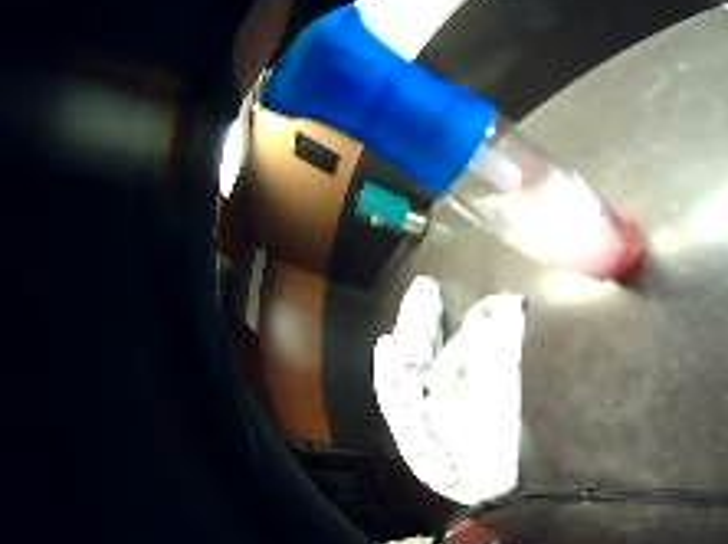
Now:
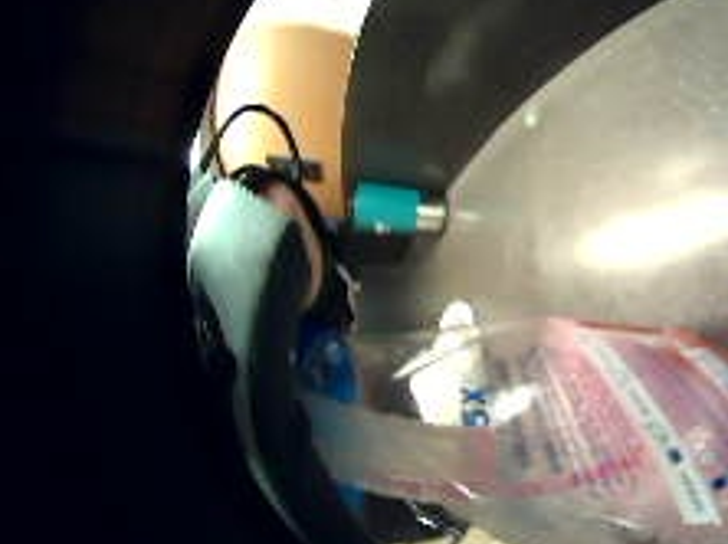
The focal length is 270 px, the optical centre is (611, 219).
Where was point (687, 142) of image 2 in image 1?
[577, 149]
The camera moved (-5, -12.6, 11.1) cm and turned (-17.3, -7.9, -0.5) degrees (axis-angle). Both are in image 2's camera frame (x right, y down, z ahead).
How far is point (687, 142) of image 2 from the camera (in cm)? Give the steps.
Match in image 1: (577, 149)
Lens distortion: small
Without the rotation = (577, 149) rotated by (17.3, 7.9, 0.5) degrees = (614, 52)
Shift in y = 52 - 142 = -90 px
Pixels from centre = 52 - 219 = -167 px
Depth = (focal length * move down - pixels from centre * move ahead) / shift = (270 * (-12.6) - (-167) * 11.1) / (-90) = (-3402 - (-1853.7)) / (-90) = -1548.3 / (-90) = 17.2 cm
